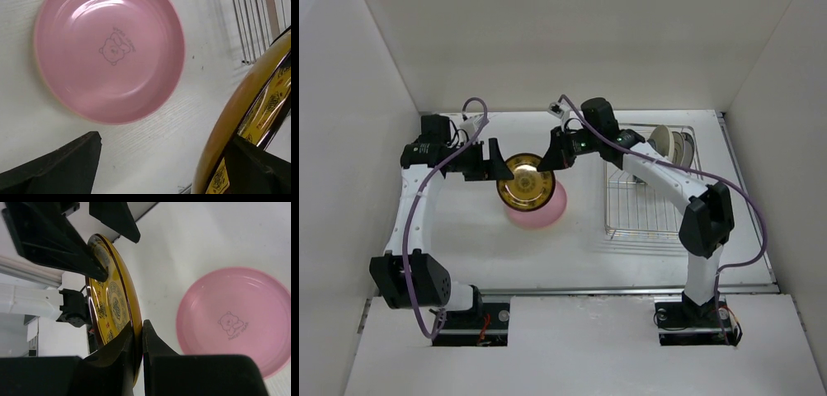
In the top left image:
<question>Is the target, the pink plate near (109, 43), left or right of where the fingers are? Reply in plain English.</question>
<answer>Relative to the end effector, the pink plate near (109, 43) falls on the left.</answer>
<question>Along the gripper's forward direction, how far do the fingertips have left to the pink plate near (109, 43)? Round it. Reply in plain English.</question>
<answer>In the gripper's forward direction, the gap from the tips to the pink plate near (109, 43) measures 0.20 m.</answer>
